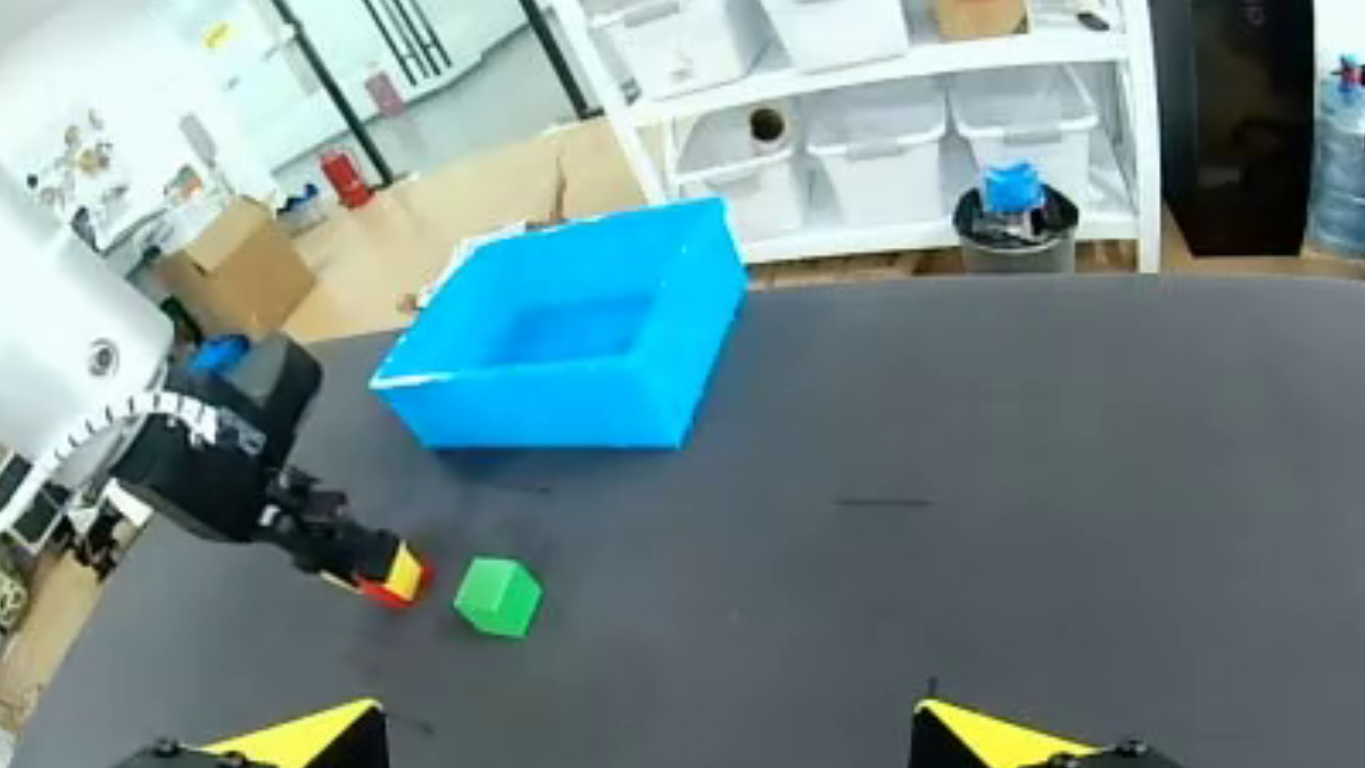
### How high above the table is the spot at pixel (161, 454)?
approx. 18.2 cm

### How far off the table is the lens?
approx. 27.4 cm

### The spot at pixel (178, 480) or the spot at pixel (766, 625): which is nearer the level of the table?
the spot at pixel (766, 625)

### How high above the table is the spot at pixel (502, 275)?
approx. 4.6 cm

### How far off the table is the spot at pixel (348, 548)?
approx. 7.2 cm

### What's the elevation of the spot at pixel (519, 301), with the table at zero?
approx. 1.9 cm

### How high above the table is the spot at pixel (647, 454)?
approx. 0.0 cm

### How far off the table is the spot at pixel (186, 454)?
approx. 17.3 cm

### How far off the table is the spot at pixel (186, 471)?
approx. 16.7 cm

